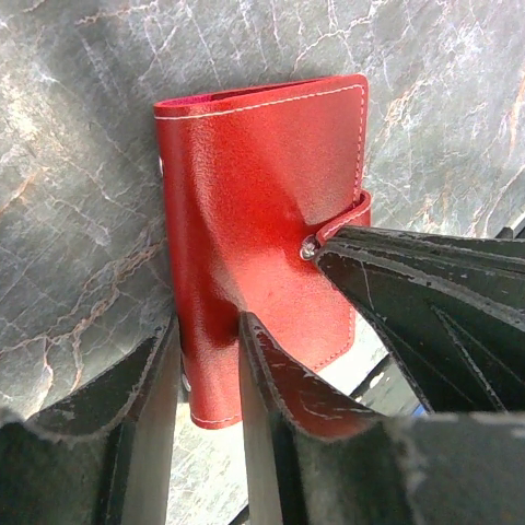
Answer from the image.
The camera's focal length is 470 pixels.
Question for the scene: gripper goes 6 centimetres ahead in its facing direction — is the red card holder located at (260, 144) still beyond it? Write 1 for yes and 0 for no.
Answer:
0
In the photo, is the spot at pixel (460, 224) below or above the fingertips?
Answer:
above
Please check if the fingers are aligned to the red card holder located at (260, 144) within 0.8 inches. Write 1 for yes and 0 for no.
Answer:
0
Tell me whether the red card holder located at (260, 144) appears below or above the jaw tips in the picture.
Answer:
above
